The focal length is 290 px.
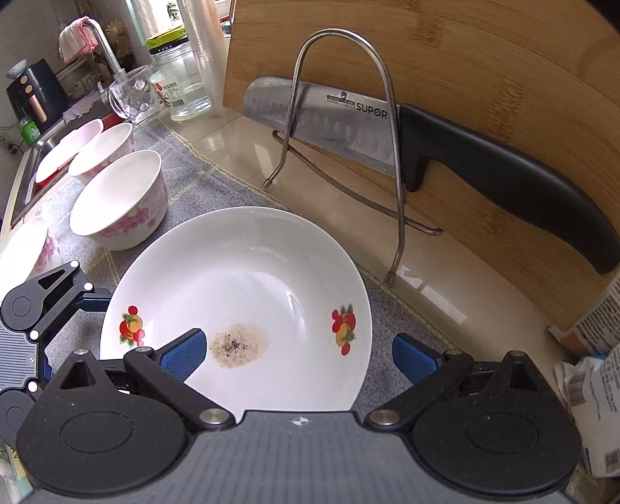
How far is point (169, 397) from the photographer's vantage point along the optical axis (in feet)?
0.203

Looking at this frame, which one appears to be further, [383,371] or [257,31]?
[257,31]

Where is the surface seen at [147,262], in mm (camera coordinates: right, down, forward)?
(-117, -2, 199)

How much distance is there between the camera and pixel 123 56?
68.1cm

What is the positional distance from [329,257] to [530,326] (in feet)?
0.531

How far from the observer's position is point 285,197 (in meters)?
0.254

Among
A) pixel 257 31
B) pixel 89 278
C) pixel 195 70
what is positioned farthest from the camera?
pixel 195 70

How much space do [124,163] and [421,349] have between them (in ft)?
1.038

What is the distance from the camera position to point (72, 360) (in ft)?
0.224

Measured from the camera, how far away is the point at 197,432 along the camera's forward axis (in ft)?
0.178

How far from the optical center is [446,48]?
103mm

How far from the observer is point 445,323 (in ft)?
0.573

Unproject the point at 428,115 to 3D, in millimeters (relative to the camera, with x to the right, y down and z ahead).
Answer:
(62, -73, 116)

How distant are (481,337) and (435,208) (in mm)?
95

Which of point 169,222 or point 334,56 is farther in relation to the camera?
point 169,222

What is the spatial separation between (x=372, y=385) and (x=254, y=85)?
9.67 inches

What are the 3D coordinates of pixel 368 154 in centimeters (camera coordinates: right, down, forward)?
(4.1, -6.7, 16.3)

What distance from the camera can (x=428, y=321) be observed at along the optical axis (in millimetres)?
177

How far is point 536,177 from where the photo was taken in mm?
85

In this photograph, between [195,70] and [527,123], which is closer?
[527,123]

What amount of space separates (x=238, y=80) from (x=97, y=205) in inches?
7.64

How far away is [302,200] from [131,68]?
0.986 metres

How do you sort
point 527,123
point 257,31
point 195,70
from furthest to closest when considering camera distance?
point 195,70, point 257,31, point 527,123
